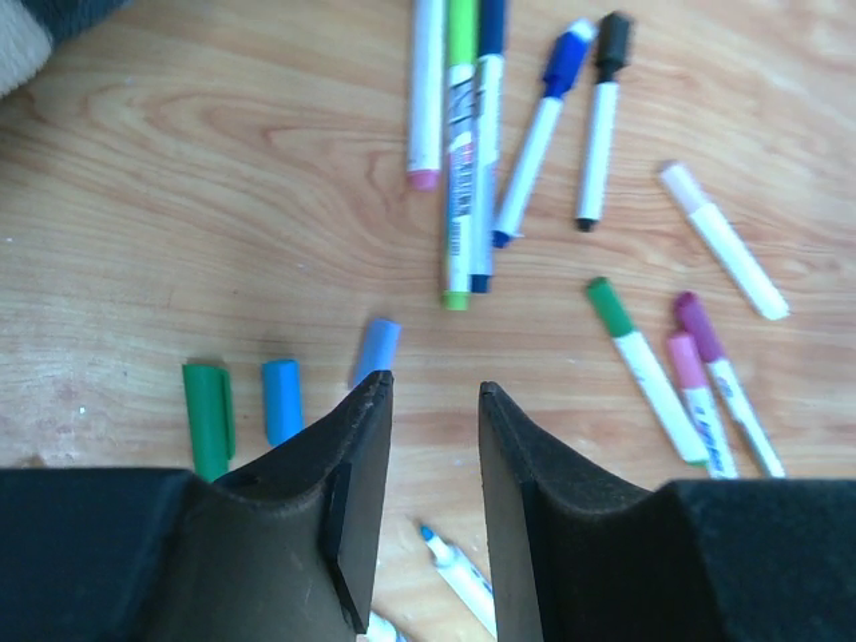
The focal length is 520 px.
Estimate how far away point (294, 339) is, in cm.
19.6
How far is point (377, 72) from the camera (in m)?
0.207
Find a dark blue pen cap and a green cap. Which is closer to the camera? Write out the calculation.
Dark blue pen cap: at (495, 43), depth: about 21.9 cm
Green cap: at (206, 384), depth: about 17.3 cm
Compare the depths: 17.3 < 21.9
Closer to the camera: green cap
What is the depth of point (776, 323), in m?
0.321
